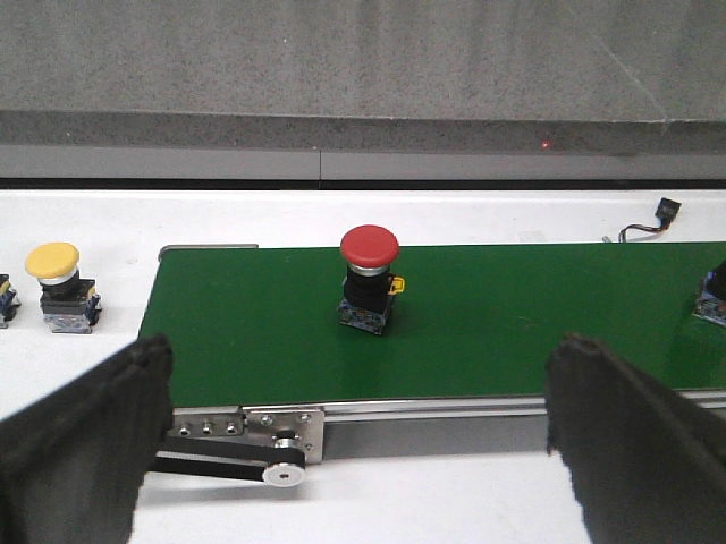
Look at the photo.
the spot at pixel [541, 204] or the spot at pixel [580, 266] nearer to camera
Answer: The spot at pixel [580, 266]
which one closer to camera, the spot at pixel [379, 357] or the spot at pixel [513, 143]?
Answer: The spot at pixel [379, 357]
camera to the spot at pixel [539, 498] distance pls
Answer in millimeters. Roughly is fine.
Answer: Roughly 391 millimeters
